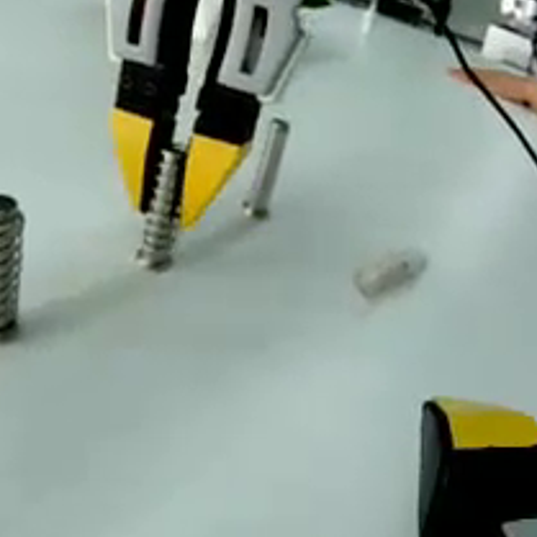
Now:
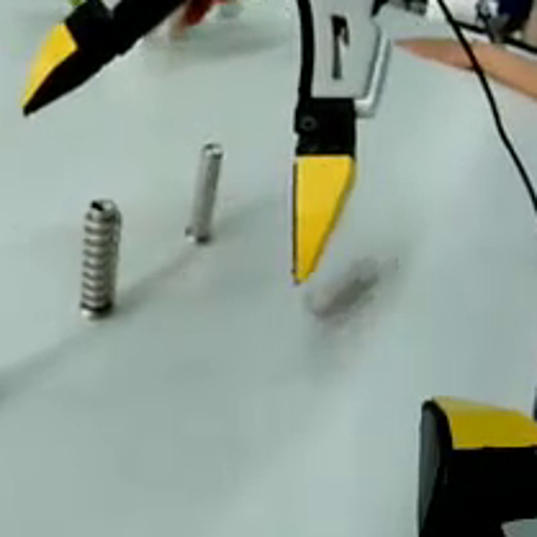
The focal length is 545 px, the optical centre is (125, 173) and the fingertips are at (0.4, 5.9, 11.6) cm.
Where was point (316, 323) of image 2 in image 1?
[360, 303]
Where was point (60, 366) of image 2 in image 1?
[110, 310]
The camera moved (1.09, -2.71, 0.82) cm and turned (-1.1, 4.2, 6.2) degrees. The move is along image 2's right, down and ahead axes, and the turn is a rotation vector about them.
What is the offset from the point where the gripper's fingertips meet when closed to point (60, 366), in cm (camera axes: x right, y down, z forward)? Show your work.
Match in image 1: (110, 310)
Lens distortion: too large to triangulate
Depth: about 21.8 cm
Right of the camera: about -2.7 cm
Down from the camera: about 8.1 cm
Offset = (right, down, depth) - fingertips = (-2.7, 8.1, 21.8) - (0.4, 5.9, 11.6) = (-3.1, 2.2, 10.2) cm
Between the fingers? no
